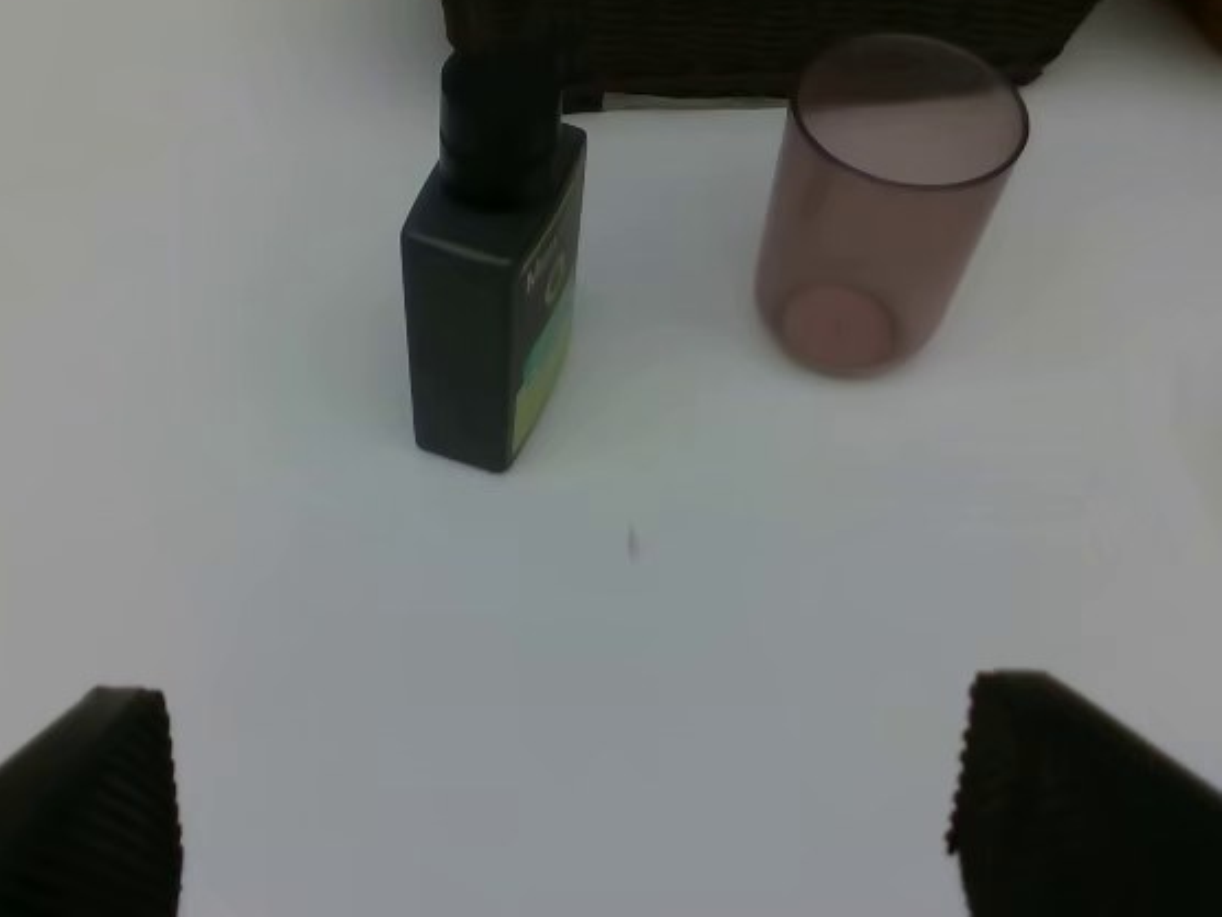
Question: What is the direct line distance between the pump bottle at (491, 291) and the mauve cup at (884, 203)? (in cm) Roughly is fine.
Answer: 12 centimetres

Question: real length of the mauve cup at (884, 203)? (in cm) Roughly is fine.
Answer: Somewhere around 11 centimetres.

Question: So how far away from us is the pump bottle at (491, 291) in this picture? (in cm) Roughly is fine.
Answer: I'd estimate 35 centimetres.

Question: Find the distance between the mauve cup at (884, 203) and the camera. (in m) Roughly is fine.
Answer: The camera is 0.38 metres from the mauve cup at (884, 203).

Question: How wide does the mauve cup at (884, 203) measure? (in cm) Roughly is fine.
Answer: My estimate is 6 centimetres.

